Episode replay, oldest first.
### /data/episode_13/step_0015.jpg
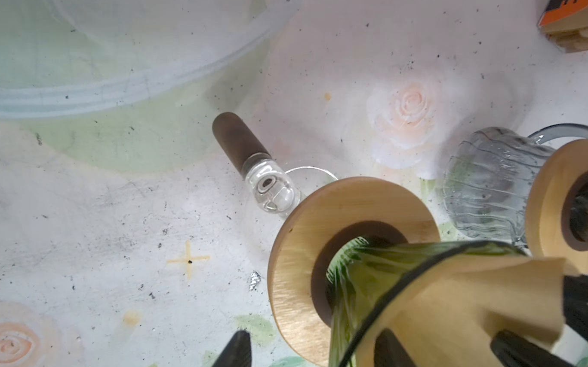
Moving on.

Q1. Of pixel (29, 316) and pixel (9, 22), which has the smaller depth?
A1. pixel (9, 22)

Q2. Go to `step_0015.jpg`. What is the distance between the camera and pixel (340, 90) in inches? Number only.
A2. 10.2

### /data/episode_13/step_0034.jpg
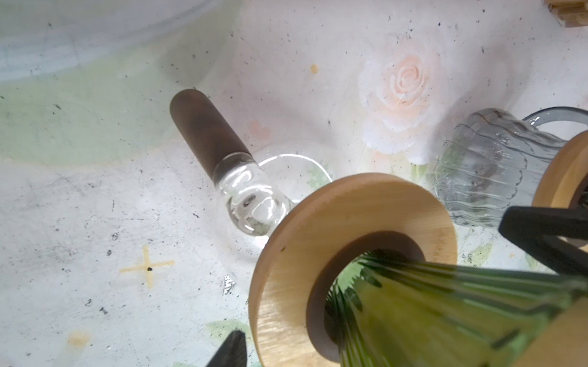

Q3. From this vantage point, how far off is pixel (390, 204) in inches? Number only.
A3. 4.5

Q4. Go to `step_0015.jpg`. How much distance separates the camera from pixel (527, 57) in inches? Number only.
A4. 11.7

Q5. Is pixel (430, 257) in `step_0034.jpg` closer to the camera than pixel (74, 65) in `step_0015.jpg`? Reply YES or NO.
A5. YES

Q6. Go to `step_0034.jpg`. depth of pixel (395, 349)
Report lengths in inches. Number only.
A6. 3.2

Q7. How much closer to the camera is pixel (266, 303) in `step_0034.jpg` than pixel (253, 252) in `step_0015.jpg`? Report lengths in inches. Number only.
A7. 6.2

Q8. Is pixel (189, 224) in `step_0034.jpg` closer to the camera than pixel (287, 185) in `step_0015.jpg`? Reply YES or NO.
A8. NO

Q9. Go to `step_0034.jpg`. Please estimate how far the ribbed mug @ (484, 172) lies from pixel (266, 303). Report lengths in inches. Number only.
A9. 8.4

